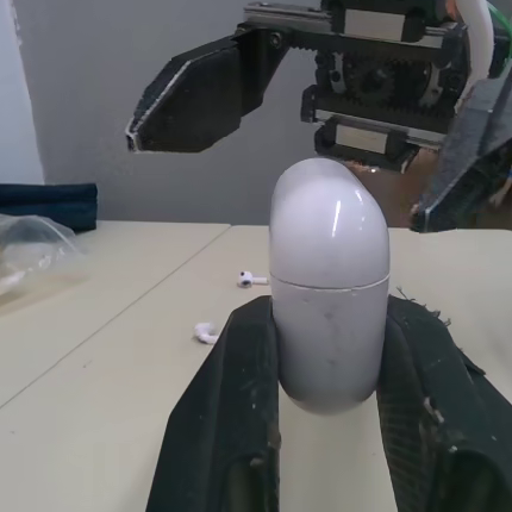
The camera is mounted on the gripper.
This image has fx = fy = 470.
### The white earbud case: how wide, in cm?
2.0 cm

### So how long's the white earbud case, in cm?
4.7 cm

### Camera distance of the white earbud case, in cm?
7.5 cm

